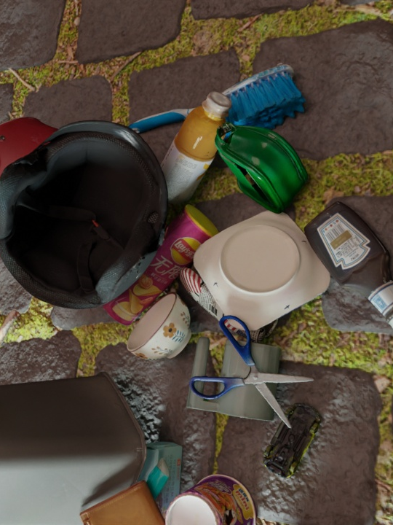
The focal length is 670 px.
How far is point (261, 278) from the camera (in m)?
0.932
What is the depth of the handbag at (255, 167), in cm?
96.1
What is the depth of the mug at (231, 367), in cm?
94.3
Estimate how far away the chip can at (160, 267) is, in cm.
105.7
